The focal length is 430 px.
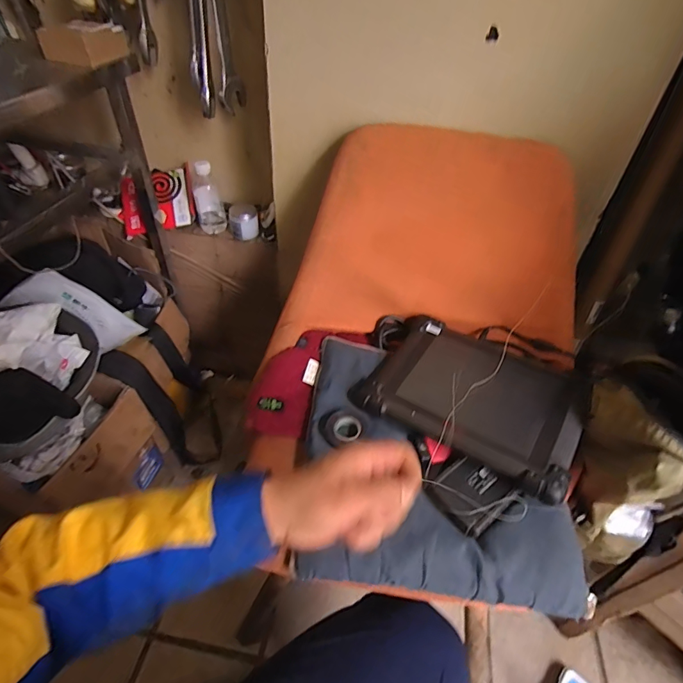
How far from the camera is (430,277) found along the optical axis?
0.74 m

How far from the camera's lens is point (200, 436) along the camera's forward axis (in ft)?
3.77

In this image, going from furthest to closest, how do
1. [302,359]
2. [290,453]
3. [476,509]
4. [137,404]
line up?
[137,404], [302,359], [290,453], [476,509]

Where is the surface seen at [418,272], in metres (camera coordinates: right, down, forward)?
(0.133, -0.119, 0.741)

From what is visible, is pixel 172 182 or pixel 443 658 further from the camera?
pixel 172 182

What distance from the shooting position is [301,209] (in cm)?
86.7

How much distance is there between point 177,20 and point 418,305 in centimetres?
68.9

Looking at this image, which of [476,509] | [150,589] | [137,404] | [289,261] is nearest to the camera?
[150,589]

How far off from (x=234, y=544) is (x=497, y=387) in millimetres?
424

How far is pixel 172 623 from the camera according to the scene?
82.5 centimetres

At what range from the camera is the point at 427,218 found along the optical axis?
71.7 cm

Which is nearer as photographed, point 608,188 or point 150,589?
point 150,589

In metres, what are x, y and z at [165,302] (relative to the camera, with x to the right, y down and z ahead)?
(-0.401, -0.090, 0.978)

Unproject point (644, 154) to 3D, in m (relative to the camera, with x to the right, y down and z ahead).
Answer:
(0.529, -0.327, 0.748)

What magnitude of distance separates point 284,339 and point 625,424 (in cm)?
49.4

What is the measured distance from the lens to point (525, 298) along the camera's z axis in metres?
0.70

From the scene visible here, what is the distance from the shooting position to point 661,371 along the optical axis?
61.0 centimetres

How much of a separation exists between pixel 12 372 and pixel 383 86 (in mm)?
753

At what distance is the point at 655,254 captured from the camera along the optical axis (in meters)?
0.86

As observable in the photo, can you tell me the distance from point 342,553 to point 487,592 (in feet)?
0.58

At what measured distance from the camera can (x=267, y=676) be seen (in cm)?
51.7

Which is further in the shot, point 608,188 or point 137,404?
point 137,404

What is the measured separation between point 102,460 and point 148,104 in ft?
2.30
